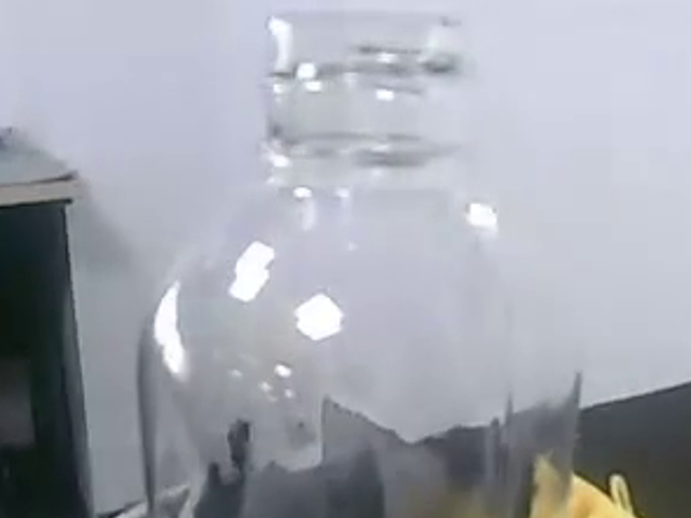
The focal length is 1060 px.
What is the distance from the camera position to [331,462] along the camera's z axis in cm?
9.1

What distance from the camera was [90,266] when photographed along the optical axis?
1.56 metres

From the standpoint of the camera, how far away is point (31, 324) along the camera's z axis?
1451 millimetres

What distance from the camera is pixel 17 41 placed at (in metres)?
1.66

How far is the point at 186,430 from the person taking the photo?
0.317 ft

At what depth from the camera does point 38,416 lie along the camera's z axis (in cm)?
145.8
